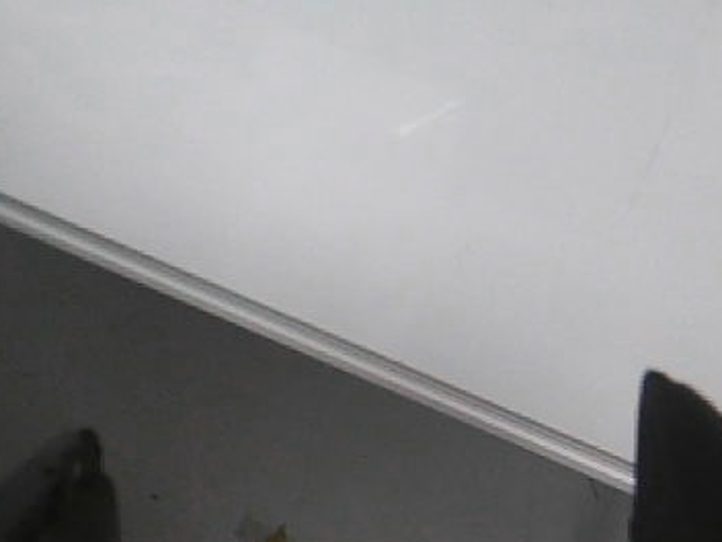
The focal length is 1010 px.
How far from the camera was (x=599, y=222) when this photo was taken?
38.9 cm

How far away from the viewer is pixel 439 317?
0.443m

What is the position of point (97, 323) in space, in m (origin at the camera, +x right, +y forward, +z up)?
(-0.305, 1.175, -0.060)

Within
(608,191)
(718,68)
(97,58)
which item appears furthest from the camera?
(97,58)

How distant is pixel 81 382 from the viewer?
1.158 meters

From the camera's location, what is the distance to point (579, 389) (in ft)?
1.453

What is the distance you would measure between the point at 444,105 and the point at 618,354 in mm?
131

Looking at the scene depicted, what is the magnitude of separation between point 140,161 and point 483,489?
806mm

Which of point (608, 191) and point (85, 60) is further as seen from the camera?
point (85, 60)

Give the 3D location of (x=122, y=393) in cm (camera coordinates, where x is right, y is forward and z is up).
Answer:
(-27.1, 115.8, -13.8)

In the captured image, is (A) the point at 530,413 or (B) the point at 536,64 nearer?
(B) the point at 536,64

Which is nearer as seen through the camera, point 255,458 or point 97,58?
point 97,58

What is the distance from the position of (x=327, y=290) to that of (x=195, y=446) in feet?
2.423

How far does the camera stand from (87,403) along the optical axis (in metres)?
1.153

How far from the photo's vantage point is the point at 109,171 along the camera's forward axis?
0.452 m

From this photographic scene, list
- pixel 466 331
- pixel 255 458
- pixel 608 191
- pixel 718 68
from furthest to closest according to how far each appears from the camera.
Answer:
pixel 255 458
pixel 466 331
pixel 608 191
pixel 718 68

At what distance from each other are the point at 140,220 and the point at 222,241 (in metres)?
0.041

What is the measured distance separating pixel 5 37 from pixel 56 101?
3.3 centimetres

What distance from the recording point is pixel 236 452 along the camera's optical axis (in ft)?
3.770

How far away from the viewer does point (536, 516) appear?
1154mm

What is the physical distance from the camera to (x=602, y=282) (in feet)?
1.331

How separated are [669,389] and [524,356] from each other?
319 mm

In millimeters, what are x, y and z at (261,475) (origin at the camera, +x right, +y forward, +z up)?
(-111, 1144, -227)
